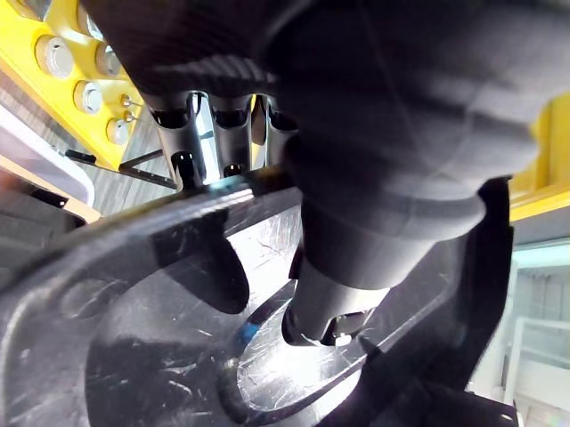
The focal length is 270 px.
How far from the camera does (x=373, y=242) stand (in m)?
0.065

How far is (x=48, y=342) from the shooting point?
0.084m

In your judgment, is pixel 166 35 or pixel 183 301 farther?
pixel 183 301

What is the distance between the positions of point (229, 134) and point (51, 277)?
8.5cm

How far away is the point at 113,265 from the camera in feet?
0.274

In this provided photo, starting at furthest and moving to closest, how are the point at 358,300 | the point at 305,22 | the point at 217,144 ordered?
the point at 217,144, the point at 358,300, the point at 305,22

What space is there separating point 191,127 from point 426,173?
0.334 feet

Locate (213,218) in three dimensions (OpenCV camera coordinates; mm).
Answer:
(-26, -1, 89)

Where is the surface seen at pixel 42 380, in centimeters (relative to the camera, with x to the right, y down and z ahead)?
(-8.0, 5.1, 8.6)

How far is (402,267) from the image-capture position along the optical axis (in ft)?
0.236

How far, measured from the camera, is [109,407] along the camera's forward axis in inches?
4.56

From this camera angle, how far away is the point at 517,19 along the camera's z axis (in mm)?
45

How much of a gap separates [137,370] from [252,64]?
0.124 m

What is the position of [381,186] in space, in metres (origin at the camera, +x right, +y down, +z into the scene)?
(0.019, -0.008, 0.057)

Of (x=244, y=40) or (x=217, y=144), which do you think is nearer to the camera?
(x=244, y=40)

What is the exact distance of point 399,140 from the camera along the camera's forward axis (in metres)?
0.053

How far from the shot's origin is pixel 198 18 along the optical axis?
6.2 centimetres

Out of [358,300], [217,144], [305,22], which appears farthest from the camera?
[217,144]

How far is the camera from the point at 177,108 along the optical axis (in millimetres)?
105

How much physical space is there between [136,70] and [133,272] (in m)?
0.064

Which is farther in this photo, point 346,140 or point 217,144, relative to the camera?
point 217,144

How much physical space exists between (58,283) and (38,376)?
36 mm
